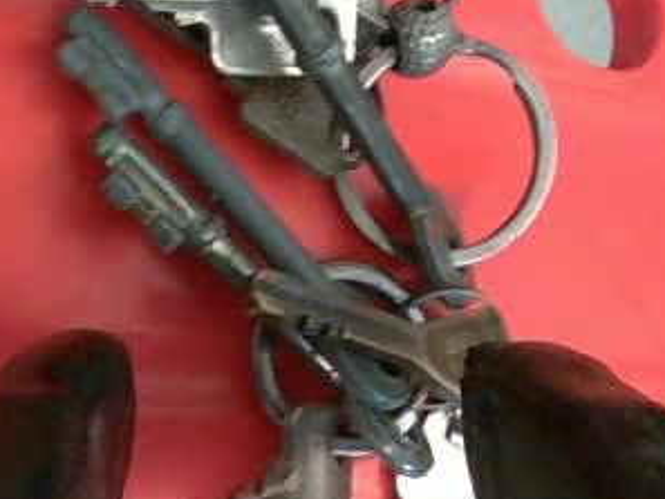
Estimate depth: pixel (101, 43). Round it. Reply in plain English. I'd say 11 centimetres.
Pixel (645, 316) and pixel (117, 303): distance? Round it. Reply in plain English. It comes to 9 centimetres.
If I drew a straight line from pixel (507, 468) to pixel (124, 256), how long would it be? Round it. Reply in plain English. Close to 5 centimetres.
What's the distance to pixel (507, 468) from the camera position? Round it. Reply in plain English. About 9 centimetres.
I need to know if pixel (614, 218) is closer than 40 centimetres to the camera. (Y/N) Y
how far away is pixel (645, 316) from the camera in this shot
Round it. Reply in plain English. Approximately 16 centimetres.
